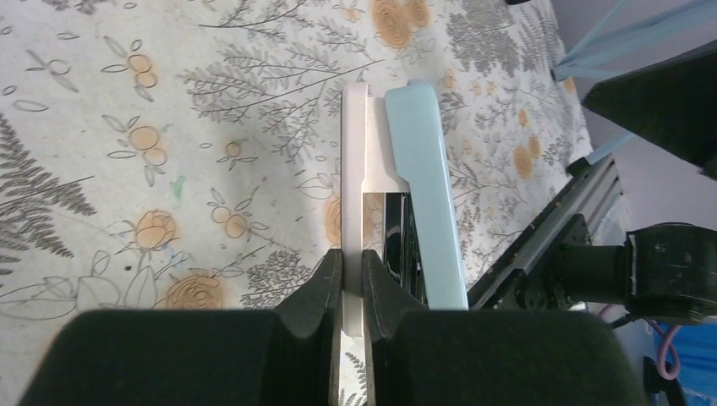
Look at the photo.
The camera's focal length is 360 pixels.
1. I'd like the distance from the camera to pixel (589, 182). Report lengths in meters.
0.534 m
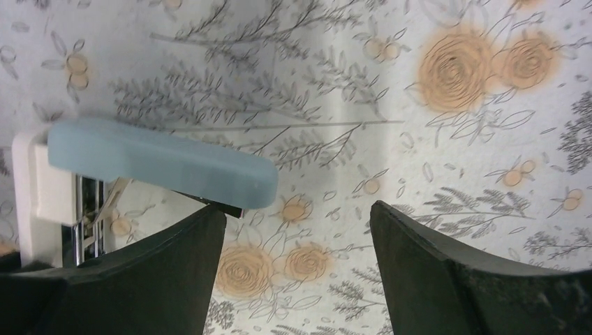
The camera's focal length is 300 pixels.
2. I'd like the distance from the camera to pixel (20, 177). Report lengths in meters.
0.136 m
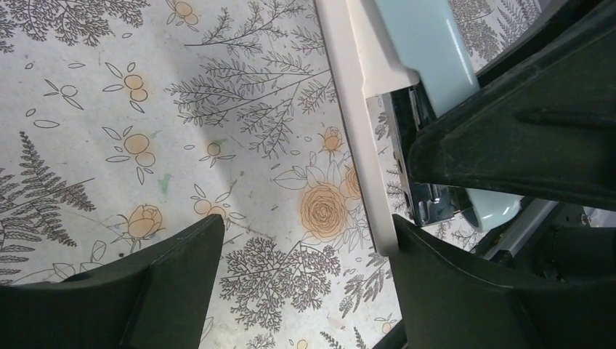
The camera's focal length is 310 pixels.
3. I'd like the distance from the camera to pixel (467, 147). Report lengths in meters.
0.097 m
